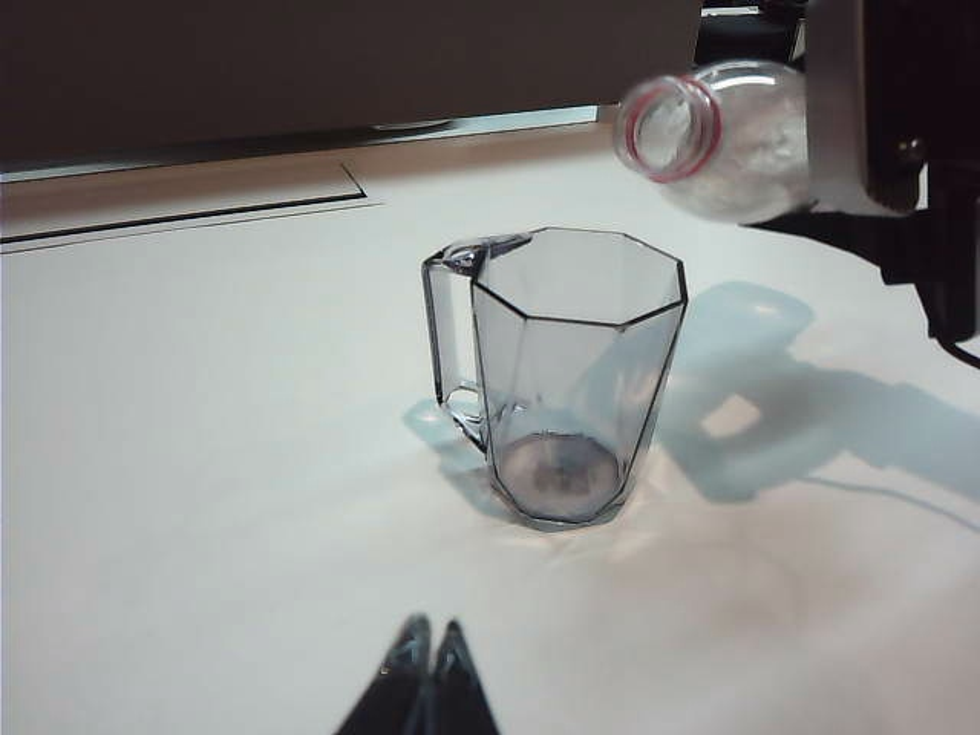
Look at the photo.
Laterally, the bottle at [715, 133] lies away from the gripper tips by 80 mm to the right.
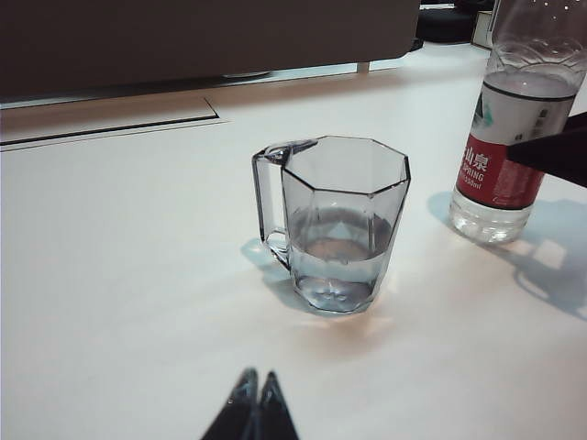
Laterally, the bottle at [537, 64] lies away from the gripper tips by 163 mm to the right.
